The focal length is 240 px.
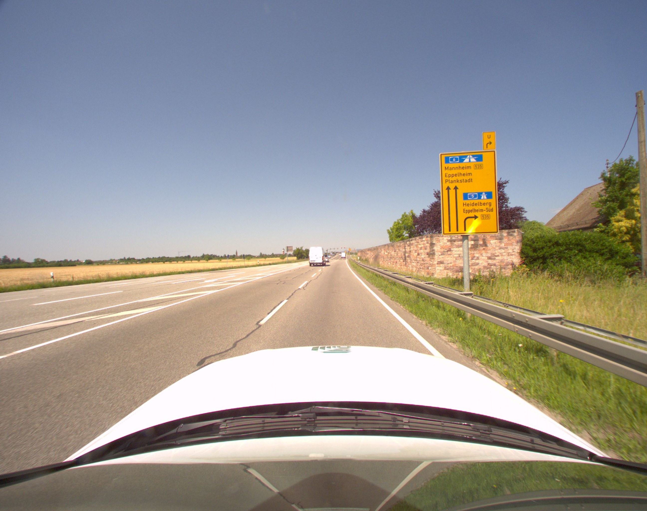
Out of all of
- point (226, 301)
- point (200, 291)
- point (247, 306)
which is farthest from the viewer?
point (200, 291)

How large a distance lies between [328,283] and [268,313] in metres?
6.81

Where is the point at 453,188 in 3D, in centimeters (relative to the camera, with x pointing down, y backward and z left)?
(-232, -860, -444)

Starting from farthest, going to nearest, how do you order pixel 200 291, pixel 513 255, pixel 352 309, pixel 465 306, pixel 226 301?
pixel 513 255 → pixel 200 291 → pixel 226 301 → pixel 352 309 → pixel 465 306

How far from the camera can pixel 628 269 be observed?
10.1m

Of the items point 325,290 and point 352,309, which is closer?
point 352,309

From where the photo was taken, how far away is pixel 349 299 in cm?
833

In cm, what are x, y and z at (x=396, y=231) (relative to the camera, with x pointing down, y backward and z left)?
(-195, -2163, -611)

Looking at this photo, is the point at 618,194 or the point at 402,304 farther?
the point at 618,194

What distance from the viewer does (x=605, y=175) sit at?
630 inches

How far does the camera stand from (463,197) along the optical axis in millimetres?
8554

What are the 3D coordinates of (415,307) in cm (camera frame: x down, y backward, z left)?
(143, -654, -238)

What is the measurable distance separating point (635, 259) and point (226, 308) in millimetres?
15999

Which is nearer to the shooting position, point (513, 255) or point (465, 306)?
point (465, 306)

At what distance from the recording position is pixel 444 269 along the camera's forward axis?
12411 millimetres

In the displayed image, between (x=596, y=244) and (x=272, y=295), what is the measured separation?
13.8 m

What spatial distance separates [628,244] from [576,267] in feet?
10.4

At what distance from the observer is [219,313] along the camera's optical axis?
6.53m

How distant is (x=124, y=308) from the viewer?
7.15 meters

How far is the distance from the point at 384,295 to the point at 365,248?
26.8m

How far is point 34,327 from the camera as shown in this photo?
5325mm

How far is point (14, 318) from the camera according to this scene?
20.1 ft

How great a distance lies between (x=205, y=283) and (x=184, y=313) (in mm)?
7910
